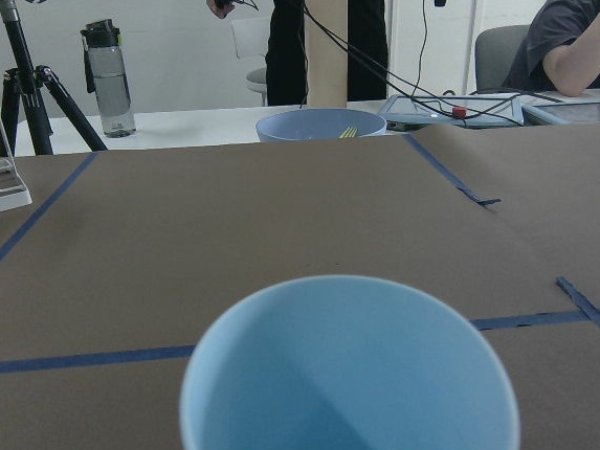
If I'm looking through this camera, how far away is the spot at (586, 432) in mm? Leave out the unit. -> 216
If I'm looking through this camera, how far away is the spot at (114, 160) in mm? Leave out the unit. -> 587
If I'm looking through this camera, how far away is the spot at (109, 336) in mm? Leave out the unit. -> 289
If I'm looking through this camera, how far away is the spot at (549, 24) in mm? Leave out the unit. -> 1359
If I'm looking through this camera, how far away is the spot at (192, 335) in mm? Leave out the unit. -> 287
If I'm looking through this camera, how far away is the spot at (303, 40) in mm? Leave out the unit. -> 1206
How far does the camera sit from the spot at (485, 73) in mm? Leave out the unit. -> 1731
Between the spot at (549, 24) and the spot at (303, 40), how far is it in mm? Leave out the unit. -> 713
